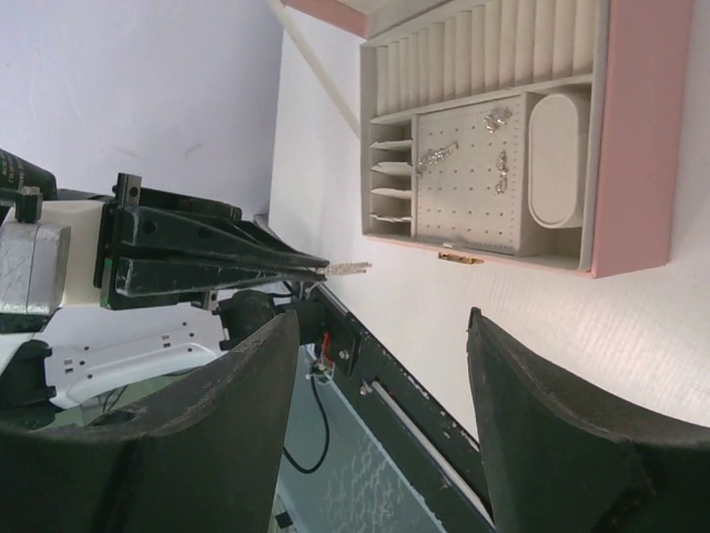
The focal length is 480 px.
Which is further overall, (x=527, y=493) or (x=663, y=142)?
(x=663, y=142)

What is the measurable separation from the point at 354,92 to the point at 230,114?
1.041 ft

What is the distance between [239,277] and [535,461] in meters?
0.247

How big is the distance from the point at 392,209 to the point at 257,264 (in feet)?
0.503

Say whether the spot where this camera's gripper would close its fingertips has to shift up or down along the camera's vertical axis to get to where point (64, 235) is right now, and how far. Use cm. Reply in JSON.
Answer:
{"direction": "up", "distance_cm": 3.1}

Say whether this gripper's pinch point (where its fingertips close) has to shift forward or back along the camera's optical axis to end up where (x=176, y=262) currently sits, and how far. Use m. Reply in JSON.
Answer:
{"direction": "forward", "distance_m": 0.138}

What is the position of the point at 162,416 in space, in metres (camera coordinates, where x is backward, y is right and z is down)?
(-0.073, -0.029, 0.022)

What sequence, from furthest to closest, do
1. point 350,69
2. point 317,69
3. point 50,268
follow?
point 317,69, point 350,69, point 50,268

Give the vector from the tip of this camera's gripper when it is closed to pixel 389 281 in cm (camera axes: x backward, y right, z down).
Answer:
(-39.9, 3.2, 0.0)

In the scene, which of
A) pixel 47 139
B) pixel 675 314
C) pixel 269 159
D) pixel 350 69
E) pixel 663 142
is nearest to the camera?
pixel 663 142

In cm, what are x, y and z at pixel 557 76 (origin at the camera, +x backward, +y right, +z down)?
(-26.0, 11.4, -10.7)

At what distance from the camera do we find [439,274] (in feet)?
1.538

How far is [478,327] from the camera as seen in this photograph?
0.432ft

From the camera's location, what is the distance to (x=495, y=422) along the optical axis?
109mm

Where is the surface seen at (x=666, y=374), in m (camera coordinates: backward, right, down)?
(-0.288, 0.197, 0.068)

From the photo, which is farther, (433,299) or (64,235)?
(433,299)

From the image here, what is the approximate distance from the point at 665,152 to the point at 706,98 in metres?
0.037

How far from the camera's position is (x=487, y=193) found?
30.6cm

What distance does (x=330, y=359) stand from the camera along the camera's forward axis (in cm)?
68.2

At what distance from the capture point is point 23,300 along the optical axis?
0.229 meters

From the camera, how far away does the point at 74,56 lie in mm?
678

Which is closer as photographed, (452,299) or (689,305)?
(689,305)

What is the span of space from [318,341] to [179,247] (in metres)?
0.417

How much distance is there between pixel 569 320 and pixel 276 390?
289 millimetres

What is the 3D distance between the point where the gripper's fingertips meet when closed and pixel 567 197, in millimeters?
149

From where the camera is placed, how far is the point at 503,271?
1.301 feet

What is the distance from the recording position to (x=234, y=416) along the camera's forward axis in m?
0.086
